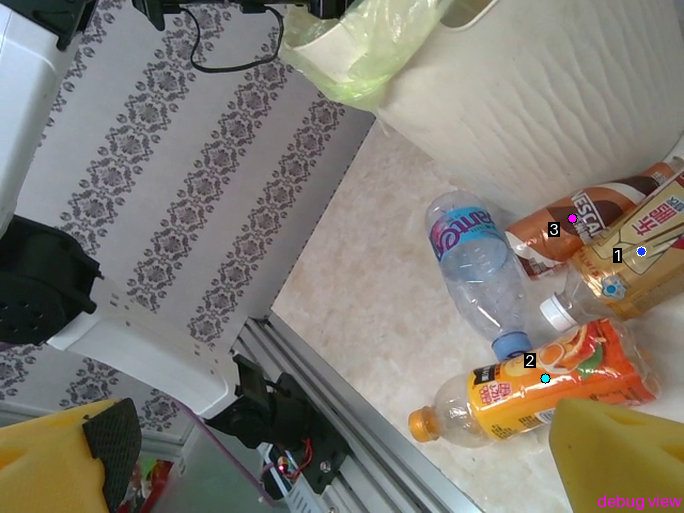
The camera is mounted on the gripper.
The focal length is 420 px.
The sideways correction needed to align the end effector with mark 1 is 21.5 cm right.
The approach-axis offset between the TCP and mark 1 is 20.1 cm.
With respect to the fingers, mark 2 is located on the right.
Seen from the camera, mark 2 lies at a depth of 31.3 cm.
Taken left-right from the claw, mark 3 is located 19.7 cm right.
